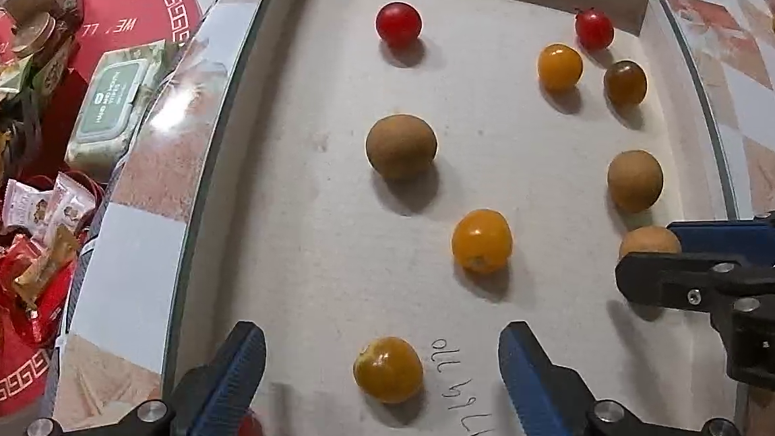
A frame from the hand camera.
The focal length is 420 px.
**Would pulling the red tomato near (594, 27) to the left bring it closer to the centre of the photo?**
yes

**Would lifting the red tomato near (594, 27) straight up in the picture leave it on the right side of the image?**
yes

